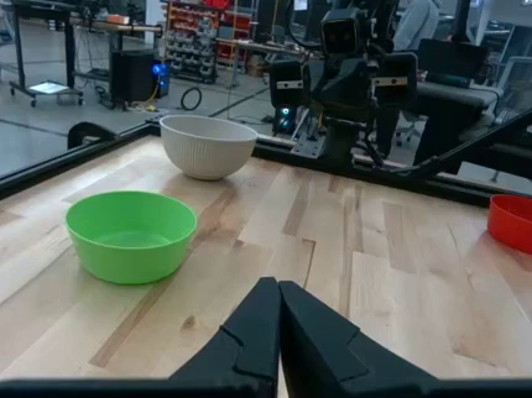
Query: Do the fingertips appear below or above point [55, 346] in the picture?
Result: Above.
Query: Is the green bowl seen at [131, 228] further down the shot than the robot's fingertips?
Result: No.
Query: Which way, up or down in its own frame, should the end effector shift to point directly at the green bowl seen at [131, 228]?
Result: Down.
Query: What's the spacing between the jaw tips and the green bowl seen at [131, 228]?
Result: 34.5 cm.
